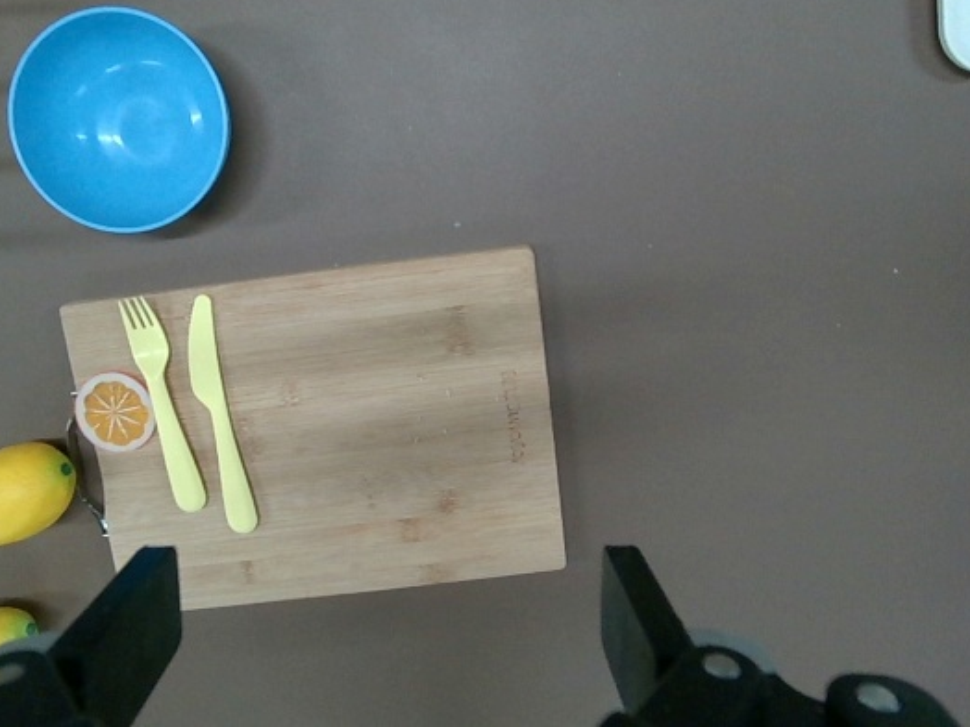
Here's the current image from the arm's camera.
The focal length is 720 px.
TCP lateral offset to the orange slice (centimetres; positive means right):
-22
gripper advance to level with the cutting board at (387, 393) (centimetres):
34
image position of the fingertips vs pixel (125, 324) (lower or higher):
lower
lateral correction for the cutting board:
left
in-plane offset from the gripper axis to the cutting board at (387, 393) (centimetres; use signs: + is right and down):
(-2, 4)
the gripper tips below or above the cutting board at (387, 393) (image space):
below
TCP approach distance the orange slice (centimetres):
33
